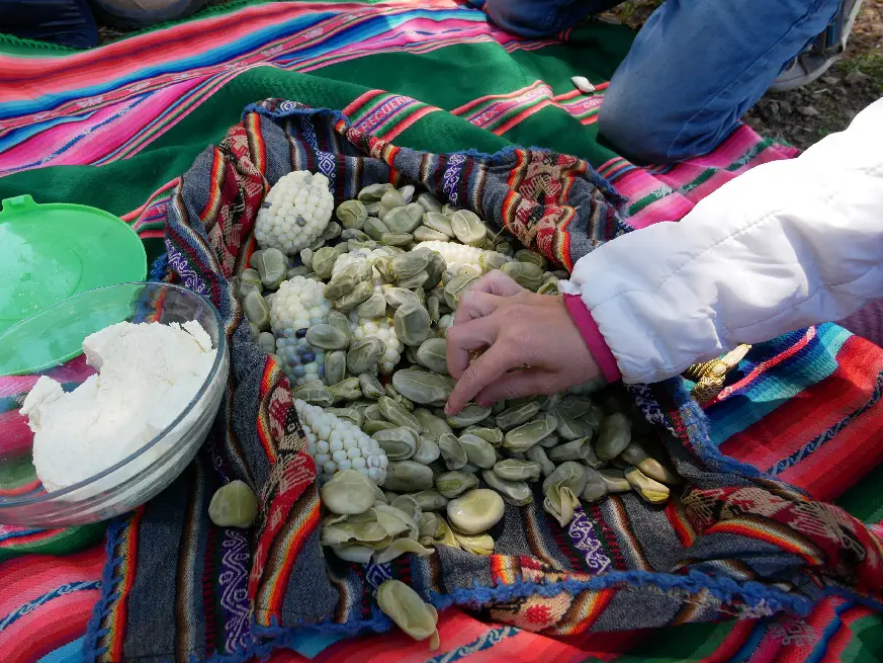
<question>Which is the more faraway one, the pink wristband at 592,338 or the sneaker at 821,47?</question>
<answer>the sneaker</answer>
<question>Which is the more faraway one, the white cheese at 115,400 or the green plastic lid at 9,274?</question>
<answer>the green plastic lid</answer>
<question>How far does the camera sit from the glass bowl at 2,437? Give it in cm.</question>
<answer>about 51.1 centimeters</answer>
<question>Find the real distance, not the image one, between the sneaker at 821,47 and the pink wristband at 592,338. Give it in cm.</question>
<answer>about 63.2 centimeters</answer>
